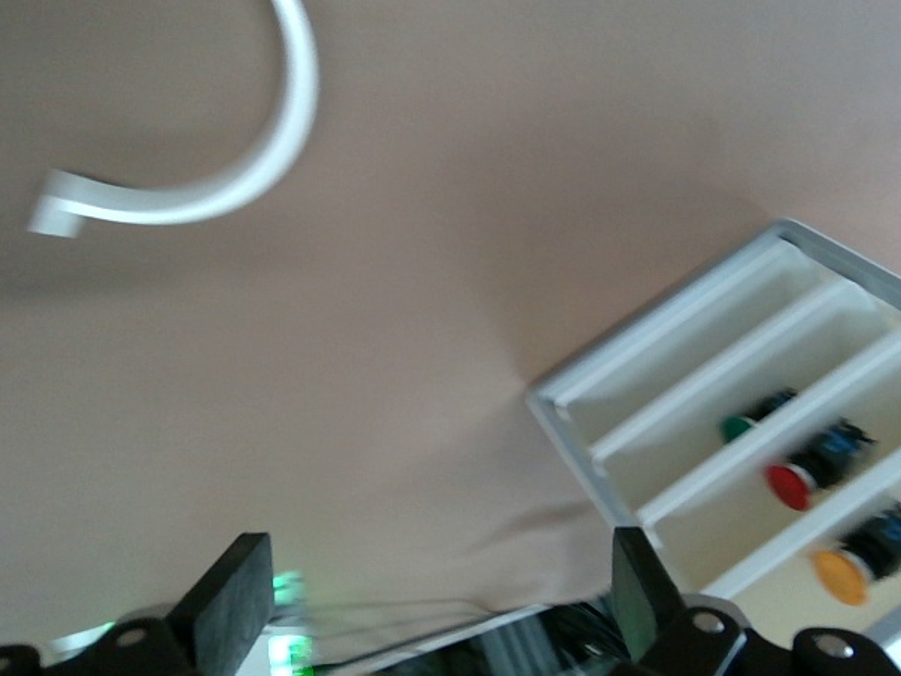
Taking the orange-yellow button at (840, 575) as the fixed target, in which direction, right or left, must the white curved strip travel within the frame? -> Right
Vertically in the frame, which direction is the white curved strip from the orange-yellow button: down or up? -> Up
